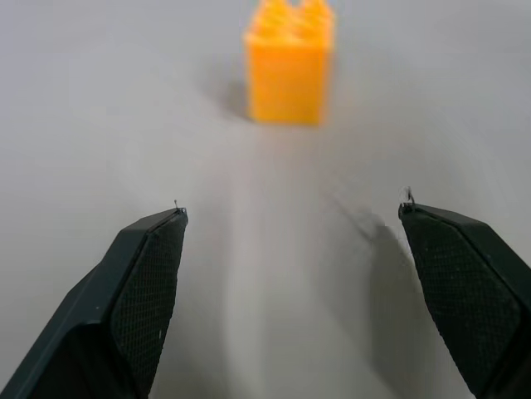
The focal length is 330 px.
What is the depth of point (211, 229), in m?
0.114
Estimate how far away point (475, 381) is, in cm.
6.5
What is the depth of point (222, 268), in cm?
10.5
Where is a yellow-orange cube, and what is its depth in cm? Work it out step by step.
Location: (288, 39)
Endpoints: (246, 59), (330, 62)
Apparent size = √((330 − 246)² + (62 − 59)²) = 84 px
True size ≈ 3.1 cm
Depth = focal length × true size ÷ apparent size = 330 × 3.1 ÷ 84 = 12.2 cm
